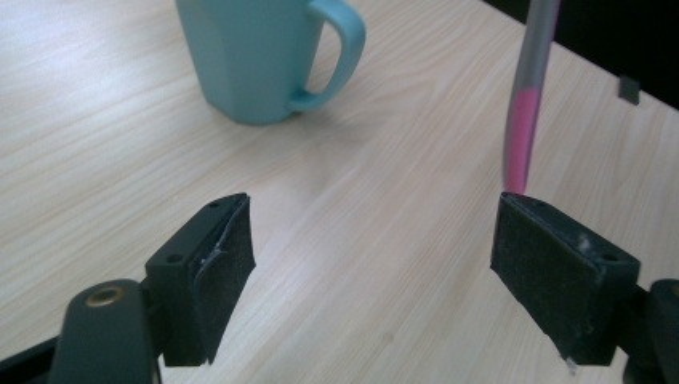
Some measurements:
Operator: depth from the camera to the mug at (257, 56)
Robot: 18.3 centimeters
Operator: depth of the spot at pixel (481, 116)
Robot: 29.3 centimeters
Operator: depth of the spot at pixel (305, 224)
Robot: 20.2 centimeters
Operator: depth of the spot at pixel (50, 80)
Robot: 22.3 centimeters
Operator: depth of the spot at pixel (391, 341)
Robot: 17.5 centimeters
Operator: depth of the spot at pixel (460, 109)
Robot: 29.2 centimeters
